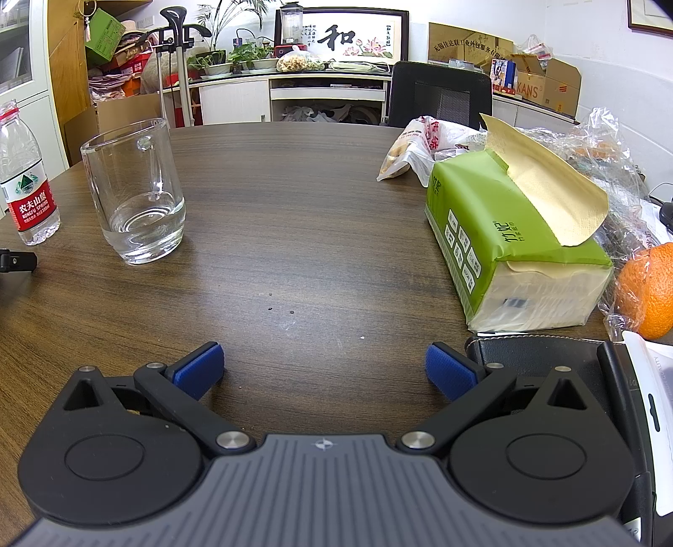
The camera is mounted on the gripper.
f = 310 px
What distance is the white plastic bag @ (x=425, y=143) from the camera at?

313 mm

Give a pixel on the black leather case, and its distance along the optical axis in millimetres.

(x=547, y=349), 124 mm

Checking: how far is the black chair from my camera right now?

1109 mm

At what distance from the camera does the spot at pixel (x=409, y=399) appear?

136 mm

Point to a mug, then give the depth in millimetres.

(x=134, y=194), 180 mm

